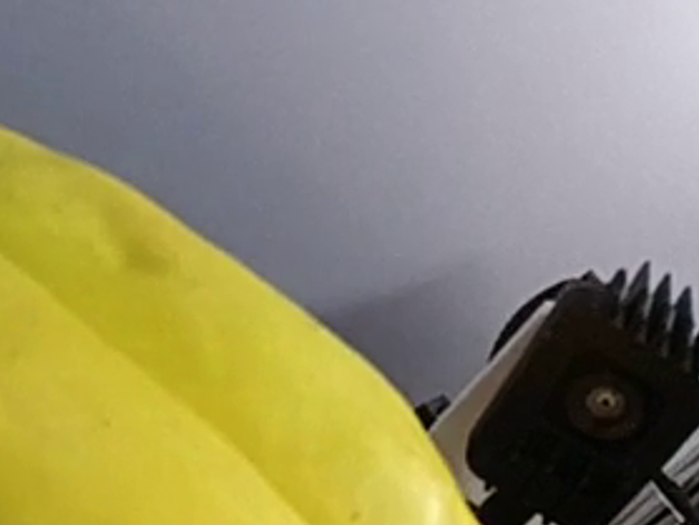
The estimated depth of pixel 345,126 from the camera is 64.2 cm.
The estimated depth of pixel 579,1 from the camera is 61.5 cm.
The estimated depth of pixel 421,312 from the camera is 67.8 cm.
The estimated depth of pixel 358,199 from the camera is 65.6 cm.
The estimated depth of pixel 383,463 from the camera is 9.5 cm.
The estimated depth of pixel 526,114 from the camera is 63.8 cm.
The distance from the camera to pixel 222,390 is 8.9 cm.
